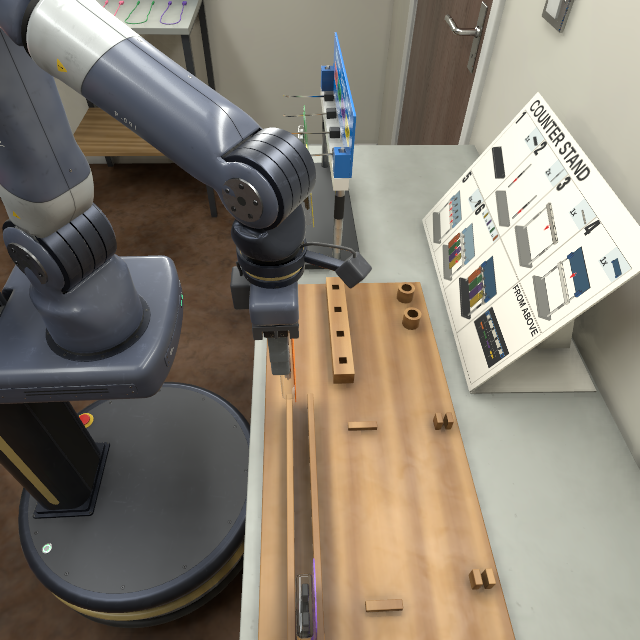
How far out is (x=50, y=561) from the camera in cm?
109.8

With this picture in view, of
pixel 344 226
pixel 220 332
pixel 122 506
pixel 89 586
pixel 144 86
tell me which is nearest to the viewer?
pixel 144 86

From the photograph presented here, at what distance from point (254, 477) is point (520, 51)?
0.950 metres

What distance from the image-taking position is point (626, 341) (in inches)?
27.38

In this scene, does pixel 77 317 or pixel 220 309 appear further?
pixel 220 309

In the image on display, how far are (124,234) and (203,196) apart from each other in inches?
17.31

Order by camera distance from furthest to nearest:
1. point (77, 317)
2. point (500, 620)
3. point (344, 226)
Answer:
1. point (344, 226)
2. point (77, 317)
3. point (500, 620)

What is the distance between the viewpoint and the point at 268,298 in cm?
48.2

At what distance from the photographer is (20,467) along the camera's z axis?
0.998 metres

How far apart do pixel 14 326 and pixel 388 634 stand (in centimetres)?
71.5

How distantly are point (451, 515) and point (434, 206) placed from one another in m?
0.607

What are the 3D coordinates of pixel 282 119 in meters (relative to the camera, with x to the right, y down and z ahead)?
(-0.192, -1.027, 2.563)

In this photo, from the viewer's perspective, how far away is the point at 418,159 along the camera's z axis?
1.191 metres

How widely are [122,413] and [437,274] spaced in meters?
0.933

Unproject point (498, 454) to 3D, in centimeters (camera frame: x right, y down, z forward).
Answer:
(24.1, 18.2, 67.6)

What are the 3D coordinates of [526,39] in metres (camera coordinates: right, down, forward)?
(0.401, -0.544, 0.970)

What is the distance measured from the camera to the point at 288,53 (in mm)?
2331

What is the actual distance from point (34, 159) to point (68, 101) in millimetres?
2281

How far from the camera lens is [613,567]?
0.582 meters

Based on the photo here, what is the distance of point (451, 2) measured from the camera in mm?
1420

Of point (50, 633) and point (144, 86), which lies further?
point (50, 633)

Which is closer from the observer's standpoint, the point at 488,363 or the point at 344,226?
the point at 488,363

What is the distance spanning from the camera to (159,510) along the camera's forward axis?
3.868ft
